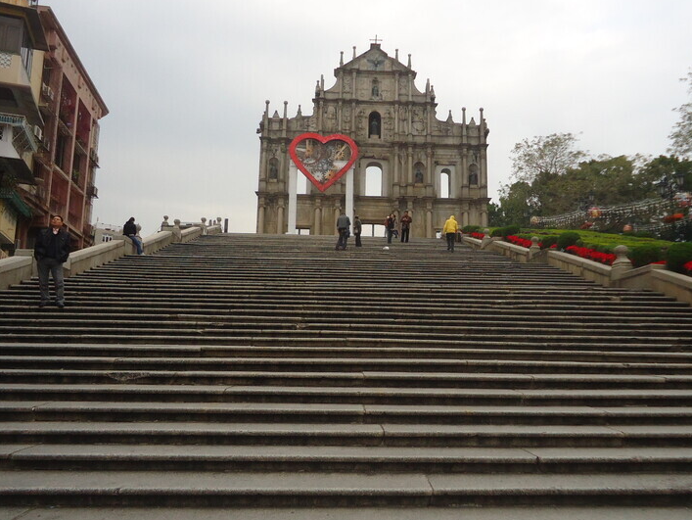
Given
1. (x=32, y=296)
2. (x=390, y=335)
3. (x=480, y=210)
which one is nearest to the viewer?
(x=390, y=335)

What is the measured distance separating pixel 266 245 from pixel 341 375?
13204 millimetres

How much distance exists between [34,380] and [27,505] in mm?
2516

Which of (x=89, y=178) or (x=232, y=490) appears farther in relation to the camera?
(x=89, y=178)

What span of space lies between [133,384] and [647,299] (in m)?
9.41

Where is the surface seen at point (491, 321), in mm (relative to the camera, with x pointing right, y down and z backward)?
(2489, 1051, -8733)

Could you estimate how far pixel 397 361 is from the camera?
22.1ft

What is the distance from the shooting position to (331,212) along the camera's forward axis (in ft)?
128

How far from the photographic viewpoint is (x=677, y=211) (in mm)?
23502

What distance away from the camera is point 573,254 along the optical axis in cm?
1464

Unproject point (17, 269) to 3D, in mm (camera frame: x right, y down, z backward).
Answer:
(-6452, 194, -10339)

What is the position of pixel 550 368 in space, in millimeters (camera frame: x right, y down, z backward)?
(2721, 1443, -6779)

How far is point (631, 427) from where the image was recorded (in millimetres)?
5378

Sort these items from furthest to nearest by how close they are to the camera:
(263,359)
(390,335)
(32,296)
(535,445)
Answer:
(32,296) → (390,335) → (263,359) → (535,445)

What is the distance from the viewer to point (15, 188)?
20.5 metres

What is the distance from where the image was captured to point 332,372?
256 inches

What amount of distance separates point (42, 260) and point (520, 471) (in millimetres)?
7985

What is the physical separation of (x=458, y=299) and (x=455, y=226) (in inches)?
337

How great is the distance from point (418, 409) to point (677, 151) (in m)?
25.7

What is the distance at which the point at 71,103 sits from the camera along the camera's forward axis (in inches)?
1160

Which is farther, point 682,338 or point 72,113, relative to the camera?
point 72,113

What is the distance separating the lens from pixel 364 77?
42.2 metres

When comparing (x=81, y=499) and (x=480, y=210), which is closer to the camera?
(x=81, y=499)
